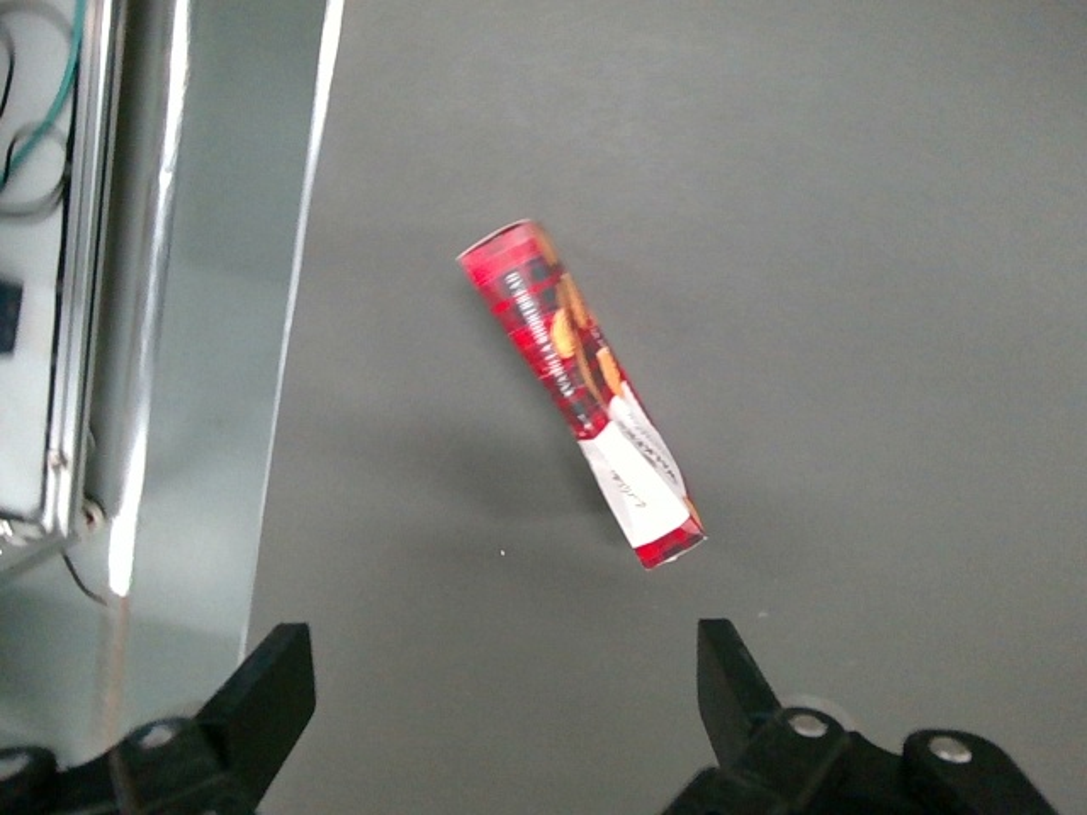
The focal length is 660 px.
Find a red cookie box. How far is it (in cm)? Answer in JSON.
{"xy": [578, 396], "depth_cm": 36.1}
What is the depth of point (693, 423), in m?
0.476
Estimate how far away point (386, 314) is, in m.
0.465
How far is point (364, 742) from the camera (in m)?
0.550
